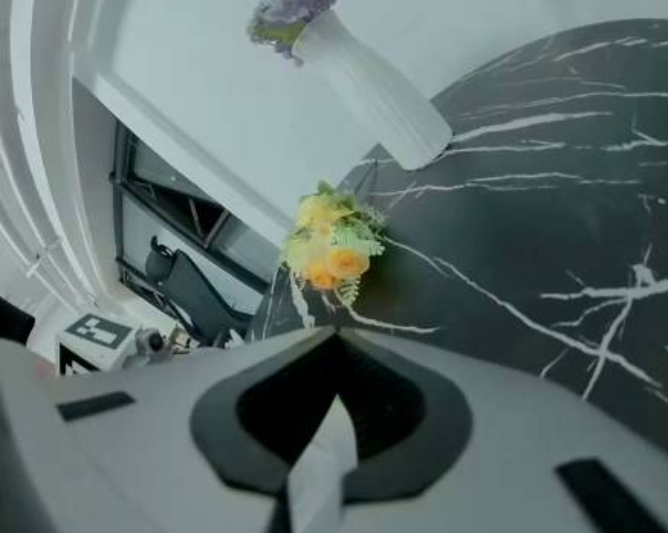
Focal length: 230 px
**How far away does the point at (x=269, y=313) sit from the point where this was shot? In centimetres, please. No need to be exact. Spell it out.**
forty-four centimetres

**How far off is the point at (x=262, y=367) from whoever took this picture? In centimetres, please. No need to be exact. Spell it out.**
eight centimetres

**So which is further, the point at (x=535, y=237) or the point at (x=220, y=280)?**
the point at (x=220, y=280)

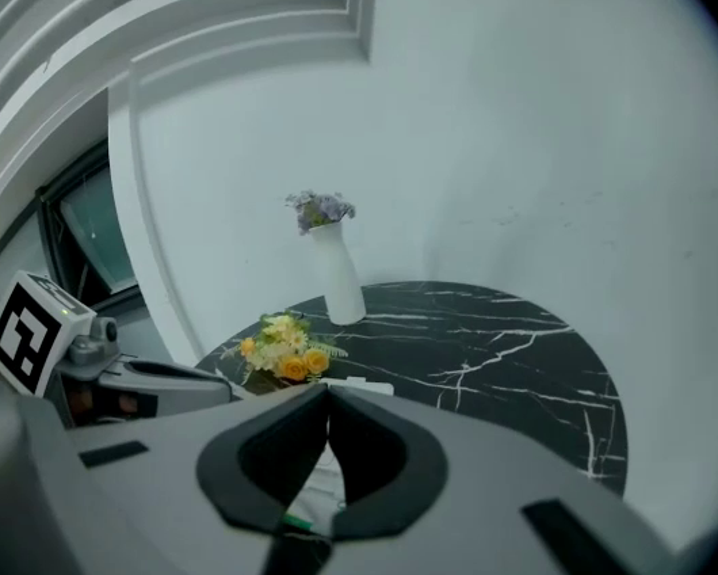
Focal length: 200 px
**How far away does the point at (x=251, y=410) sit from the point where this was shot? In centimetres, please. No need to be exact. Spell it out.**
seven centimetres

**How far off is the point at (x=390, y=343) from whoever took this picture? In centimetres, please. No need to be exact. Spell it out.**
thirty-eight centimetres

